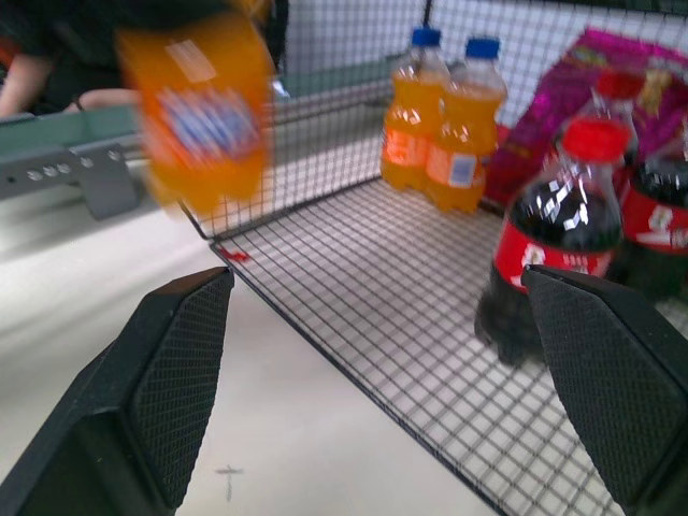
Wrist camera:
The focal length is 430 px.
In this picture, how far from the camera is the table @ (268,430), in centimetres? I'd say 23.2 centimetres.
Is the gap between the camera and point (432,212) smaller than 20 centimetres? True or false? false
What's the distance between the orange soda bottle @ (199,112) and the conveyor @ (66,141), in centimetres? Close to 26.2 centimetres.
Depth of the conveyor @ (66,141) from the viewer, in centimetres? About 36.1 centimetres.
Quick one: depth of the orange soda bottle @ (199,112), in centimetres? Estimated at 17.3 centimetres.
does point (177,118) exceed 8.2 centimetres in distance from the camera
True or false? true
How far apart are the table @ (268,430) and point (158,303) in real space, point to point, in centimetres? It comes to 18.2 centimetres.
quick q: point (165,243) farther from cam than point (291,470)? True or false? true
